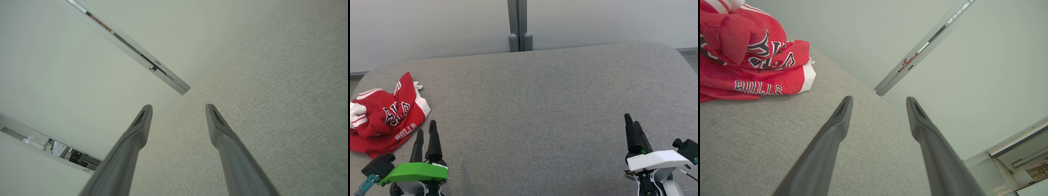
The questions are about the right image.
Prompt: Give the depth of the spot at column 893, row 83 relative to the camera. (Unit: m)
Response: 0.779 m.

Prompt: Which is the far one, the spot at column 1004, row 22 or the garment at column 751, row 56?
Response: The spot at column 1004, row 22.

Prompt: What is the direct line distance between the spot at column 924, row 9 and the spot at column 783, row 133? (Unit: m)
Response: 0.689 m.

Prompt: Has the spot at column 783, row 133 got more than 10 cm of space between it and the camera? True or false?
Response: True.

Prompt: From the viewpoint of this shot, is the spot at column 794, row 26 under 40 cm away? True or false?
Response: False.

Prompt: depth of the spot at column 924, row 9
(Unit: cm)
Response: 58.2 cm.

